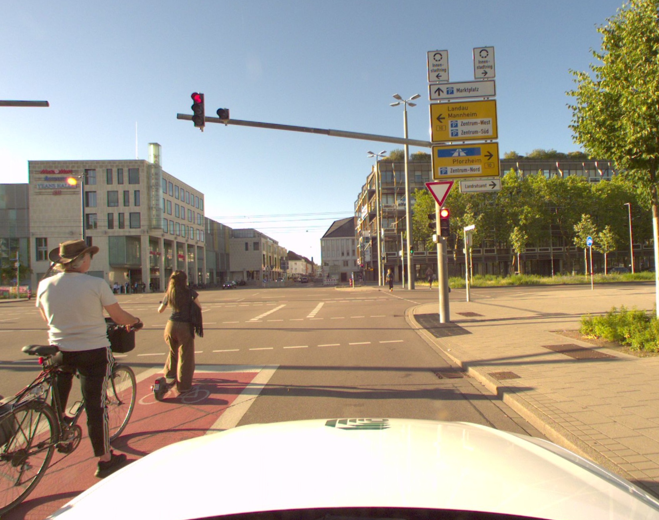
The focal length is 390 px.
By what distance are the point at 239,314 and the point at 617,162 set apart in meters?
12.6

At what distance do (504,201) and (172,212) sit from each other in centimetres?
5862

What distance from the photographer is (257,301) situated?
877 inches

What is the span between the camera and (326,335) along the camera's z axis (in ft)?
30.8

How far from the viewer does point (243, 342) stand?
8900mm

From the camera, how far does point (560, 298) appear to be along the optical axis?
667 inches

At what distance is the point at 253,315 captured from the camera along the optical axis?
1477cm

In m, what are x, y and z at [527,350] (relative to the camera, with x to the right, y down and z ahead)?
(3.54, 1.59, 6.66)

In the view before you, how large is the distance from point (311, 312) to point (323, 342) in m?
6.52

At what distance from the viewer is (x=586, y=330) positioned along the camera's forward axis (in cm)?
768

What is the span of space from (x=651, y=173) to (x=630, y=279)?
95.5 feet

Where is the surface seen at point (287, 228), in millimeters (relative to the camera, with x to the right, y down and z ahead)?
(-3541, -2735, 34370)

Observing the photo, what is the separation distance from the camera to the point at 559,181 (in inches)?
2405

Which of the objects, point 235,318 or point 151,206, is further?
point 151,206

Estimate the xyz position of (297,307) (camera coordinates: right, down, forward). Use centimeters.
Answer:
(-141, 217, 1792)

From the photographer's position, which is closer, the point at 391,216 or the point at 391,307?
the point at 391,307

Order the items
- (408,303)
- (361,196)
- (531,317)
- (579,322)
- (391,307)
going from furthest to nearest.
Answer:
(361,196), (408,303), (391,307), (531,317), (579,322)

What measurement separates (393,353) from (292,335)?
10.3 feet

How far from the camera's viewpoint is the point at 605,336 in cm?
688

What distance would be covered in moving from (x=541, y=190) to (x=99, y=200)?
69231mm

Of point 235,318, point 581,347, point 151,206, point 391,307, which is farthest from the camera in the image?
point 151,206

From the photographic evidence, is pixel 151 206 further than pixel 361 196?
No

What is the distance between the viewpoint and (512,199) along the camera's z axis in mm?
57354
